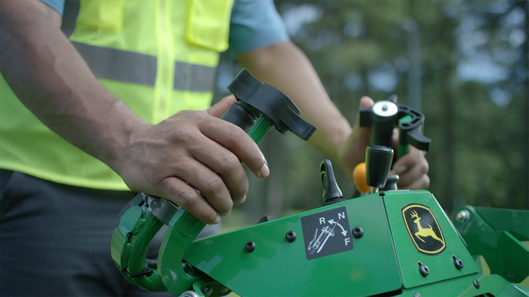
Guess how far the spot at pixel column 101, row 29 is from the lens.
35.4 in

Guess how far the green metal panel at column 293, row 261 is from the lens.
26.8 in

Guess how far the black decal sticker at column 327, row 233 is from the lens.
26.8 in

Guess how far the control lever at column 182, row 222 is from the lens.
26.5 in

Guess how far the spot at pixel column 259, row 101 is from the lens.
26.5 in

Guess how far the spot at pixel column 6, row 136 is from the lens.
34.9 in

